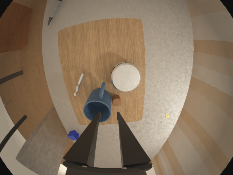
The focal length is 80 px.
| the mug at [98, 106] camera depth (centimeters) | 29.1 |
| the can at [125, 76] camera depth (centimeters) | 22.6 |
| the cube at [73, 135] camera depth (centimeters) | 31.3 |
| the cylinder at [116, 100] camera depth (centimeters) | 25.6 |
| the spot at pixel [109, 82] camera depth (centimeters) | 26.5 |
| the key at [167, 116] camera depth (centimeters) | 33.8 |
